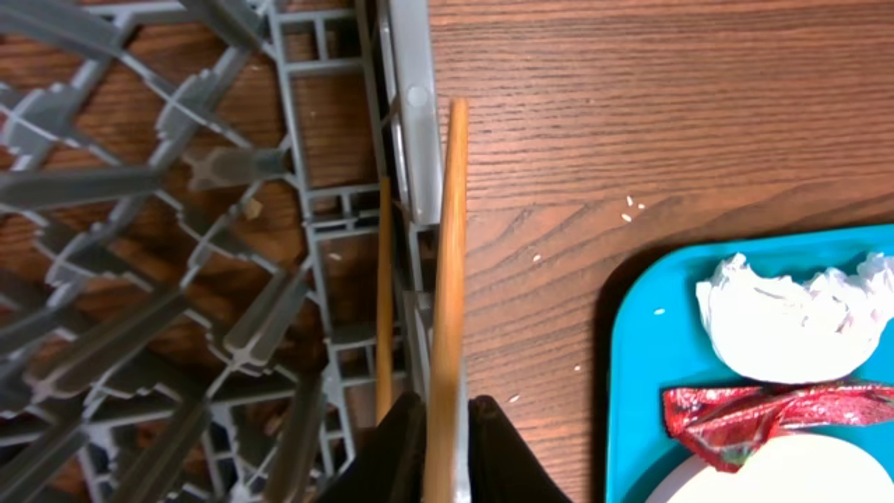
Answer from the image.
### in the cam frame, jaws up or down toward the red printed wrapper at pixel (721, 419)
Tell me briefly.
Looks like down.

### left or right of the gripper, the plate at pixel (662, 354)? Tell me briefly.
It's right for the plate at pixel (662, 354).

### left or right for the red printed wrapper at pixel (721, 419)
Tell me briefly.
For the red printed wrapper at pixel (721, 419), it's right.

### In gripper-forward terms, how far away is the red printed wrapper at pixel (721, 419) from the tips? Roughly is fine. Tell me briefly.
5 inches.

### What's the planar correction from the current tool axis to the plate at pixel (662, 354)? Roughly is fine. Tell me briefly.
It's 5 inches right and 4 inches down.

